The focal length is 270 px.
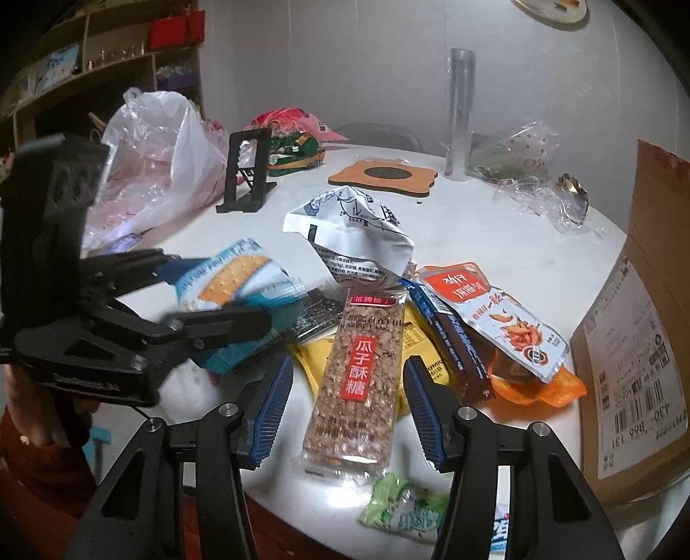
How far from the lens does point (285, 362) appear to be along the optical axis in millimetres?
109

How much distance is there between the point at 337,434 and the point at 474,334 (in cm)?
10.8

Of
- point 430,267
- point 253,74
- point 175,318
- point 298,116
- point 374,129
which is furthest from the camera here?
point 253,74

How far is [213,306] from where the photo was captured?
0.118m

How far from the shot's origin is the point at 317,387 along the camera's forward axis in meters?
0.144

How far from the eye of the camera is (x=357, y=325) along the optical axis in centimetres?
16.8

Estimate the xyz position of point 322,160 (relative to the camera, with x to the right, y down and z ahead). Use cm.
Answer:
(-5.0, -30.8, 56.5)

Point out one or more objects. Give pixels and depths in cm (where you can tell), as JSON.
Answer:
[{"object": "dark blue bar", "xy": [453, 332], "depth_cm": 15.5}, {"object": "wooden coaster", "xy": [384, 177], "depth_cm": 45.9}, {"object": "black stand", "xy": [244, 172], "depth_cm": 39.3}, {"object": "plastic bag", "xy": [160, 160], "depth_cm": 31.0}, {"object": "clear tube", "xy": [462, 112]}, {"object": "open cardboard box", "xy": [638, 345]}]

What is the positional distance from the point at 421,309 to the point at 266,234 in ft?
0.724

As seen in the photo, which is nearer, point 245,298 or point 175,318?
point 175,318

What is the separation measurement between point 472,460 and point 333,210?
0.166 meters

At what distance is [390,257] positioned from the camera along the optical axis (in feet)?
0.538

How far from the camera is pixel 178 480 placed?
0.052 meters

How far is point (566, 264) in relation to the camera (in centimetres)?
26.3

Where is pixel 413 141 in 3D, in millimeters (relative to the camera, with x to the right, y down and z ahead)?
(258, -563, 850)

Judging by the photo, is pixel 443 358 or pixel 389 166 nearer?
pixel 443 358

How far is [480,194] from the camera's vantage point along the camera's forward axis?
43.6 cm

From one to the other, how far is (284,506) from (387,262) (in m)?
0.157
